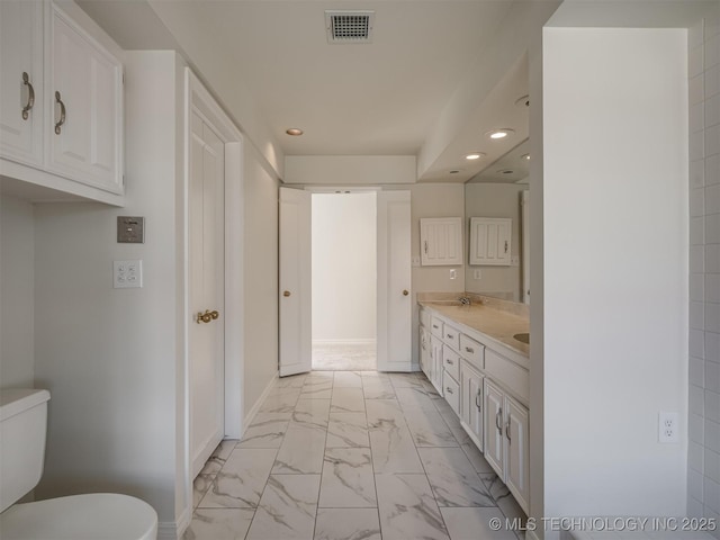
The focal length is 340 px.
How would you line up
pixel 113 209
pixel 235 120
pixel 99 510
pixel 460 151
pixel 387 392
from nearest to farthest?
pixel 99 510 → pixel 113 209 → pixel 235 120 → pixel 460 151 → pixel 387 392

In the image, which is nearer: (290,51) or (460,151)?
(290,51)

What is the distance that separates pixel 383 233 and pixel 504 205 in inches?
53.2

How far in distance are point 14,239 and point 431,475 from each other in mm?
2331

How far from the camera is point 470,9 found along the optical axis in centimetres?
166

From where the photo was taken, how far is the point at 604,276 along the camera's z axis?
4.48 ft

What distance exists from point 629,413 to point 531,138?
1.19 m

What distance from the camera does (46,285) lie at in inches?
57.8

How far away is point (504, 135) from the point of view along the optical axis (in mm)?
2400

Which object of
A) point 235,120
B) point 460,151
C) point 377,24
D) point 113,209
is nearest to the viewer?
point 113,209

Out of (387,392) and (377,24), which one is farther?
(387,392)

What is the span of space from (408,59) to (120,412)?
7.84 feet

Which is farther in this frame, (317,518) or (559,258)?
(317,518)

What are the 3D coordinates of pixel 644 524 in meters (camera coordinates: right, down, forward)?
(1.10, 0.99, 1.33)

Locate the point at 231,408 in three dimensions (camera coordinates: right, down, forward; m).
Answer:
(-0.90, 0.98, 2.40)

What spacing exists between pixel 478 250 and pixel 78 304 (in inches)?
125

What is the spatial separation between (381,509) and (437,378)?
1485 millimetres

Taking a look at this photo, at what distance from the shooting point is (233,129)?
224cm

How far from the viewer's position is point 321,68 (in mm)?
2170

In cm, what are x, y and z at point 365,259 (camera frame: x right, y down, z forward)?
(8, -17, 536)

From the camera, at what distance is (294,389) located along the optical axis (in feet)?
11.1

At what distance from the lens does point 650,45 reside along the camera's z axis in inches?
53.4

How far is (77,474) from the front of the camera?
1.47m
